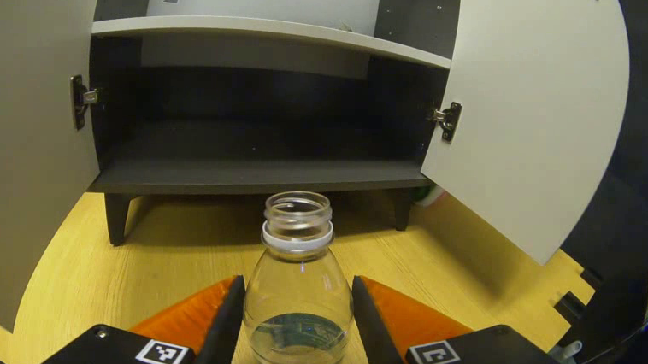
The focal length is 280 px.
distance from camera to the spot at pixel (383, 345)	3.5 in
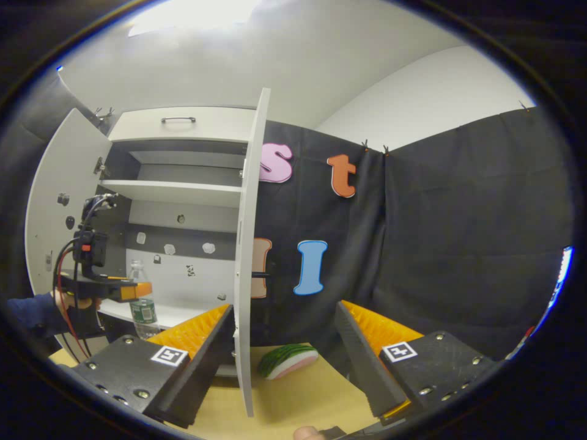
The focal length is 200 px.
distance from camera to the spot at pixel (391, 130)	47.7 in
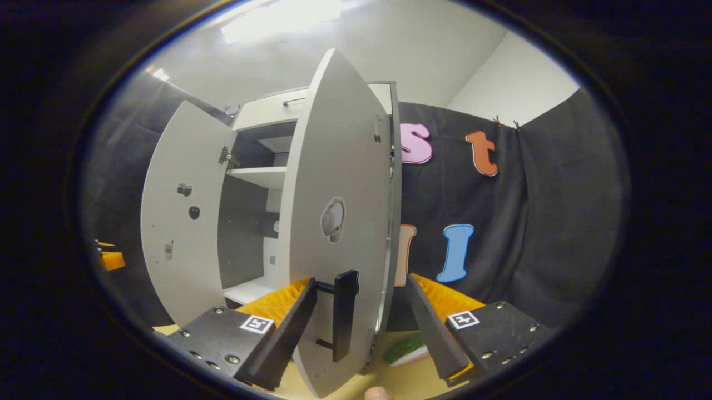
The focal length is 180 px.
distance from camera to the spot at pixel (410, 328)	28.0 in
